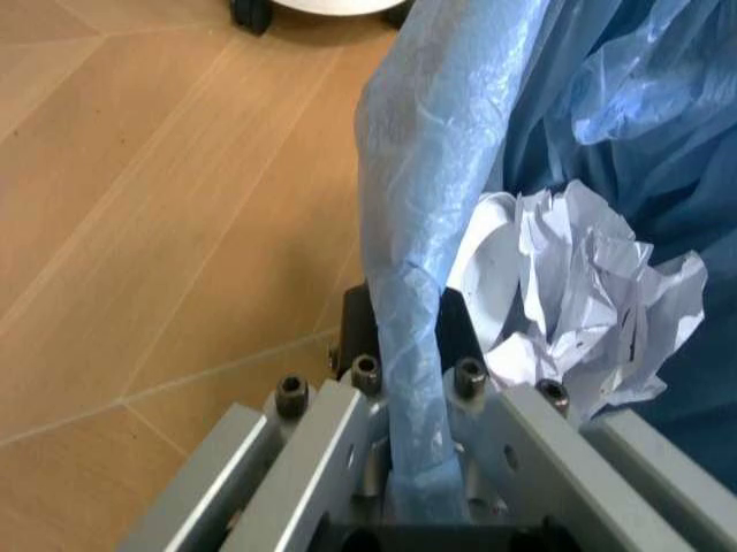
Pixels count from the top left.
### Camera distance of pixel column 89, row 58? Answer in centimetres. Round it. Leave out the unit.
50

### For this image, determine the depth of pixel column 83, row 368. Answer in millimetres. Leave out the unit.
373

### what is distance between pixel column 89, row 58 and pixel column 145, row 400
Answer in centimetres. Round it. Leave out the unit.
37

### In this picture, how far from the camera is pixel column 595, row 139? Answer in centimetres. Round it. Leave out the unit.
17

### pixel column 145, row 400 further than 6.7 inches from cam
Yes.

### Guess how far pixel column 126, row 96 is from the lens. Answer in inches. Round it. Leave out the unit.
19

